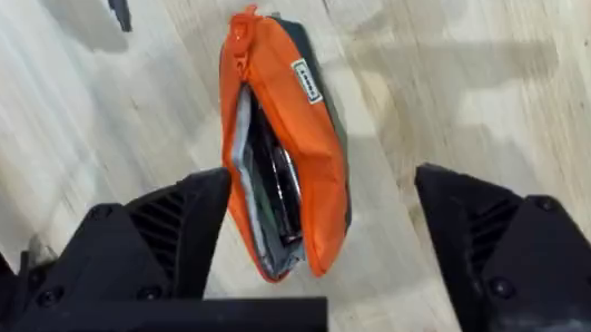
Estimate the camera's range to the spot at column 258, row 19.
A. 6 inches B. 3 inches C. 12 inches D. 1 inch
C.
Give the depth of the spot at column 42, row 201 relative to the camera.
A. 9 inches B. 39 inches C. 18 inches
C.
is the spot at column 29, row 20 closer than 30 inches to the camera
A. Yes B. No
A.
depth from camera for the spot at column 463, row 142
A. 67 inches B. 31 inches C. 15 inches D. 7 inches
C.
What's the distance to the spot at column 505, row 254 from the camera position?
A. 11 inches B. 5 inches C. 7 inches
B.
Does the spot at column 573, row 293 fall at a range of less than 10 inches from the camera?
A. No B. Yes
B.
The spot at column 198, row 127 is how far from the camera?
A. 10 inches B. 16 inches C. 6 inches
B.
